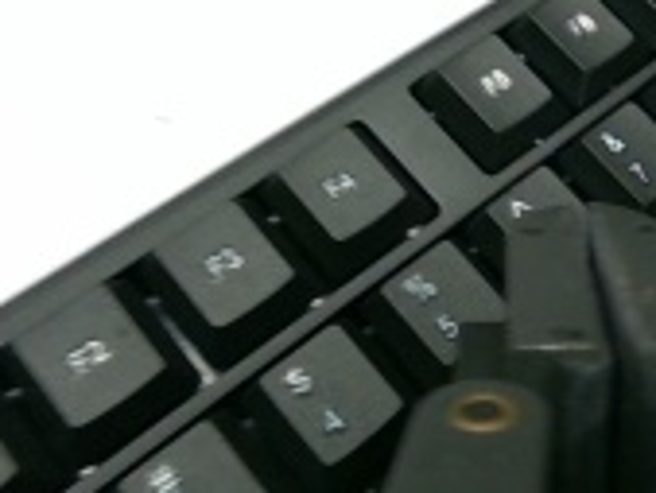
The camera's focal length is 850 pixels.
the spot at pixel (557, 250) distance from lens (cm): 9
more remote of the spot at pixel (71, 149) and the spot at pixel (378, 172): spot at pixel (71, 149)
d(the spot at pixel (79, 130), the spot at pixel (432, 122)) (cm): 6
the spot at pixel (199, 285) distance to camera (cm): 11
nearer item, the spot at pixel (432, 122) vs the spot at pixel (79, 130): spot at pixel (432, 122)
